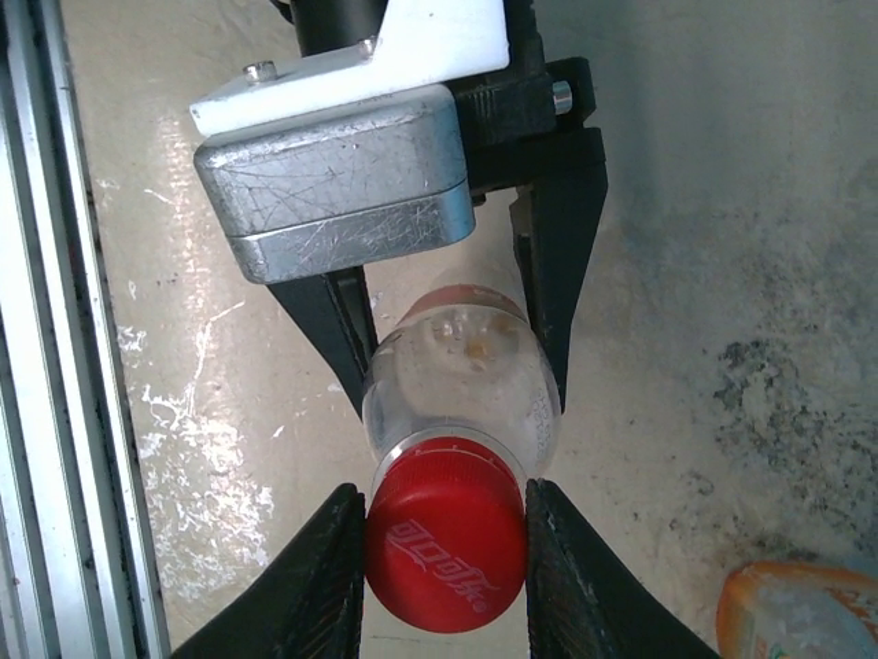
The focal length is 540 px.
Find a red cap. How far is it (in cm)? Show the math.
Pixel: (446, 532)
Edges: (446, 437), (446, 632)
Size in pixels = 632 - 437 = 195 px
True size ≈ 3.4 cm
Depth = focal length × true size / size in pixels = 540 × 3.4 / 195 = 9.4 cm
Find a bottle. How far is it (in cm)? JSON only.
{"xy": [461, 411], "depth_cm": 12.5}
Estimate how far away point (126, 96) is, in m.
0.32
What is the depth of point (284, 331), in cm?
33.1
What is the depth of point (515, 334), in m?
0.16
